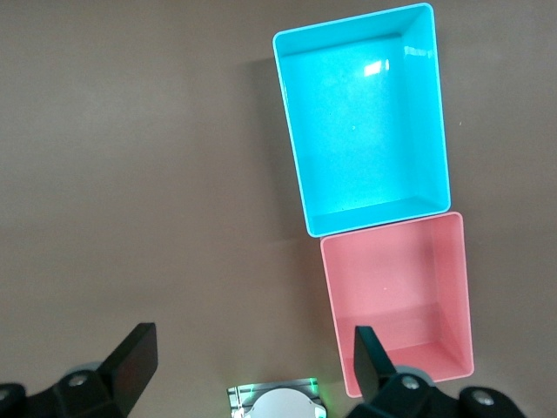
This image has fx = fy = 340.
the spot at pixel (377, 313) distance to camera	0.70m
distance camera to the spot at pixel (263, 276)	0.68m
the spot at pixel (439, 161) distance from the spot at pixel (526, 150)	0.23m
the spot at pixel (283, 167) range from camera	0.63m
